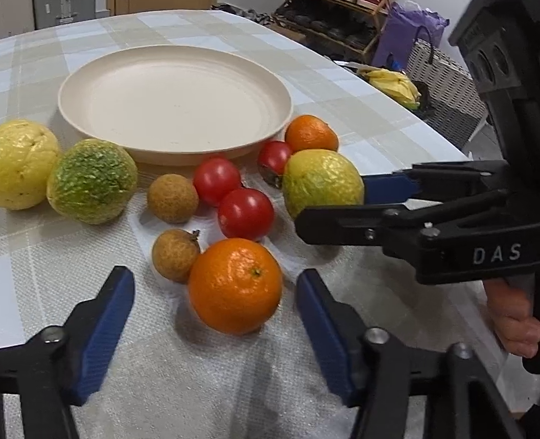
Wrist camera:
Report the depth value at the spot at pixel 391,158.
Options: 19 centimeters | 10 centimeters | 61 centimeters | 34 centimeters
34 centimeters

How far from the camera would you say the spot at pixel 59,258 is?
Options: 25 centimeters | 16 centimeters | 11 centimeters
16 centimeters

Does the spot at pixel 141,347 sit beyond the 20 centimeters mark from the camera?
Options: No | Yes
No

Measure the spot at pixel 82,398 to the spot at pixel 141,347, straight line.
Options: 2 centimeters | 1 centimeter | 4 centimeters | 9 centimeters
9 centimeters

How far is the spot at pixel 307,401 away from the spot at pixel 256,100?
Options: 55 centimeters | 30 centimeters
30 centimeters

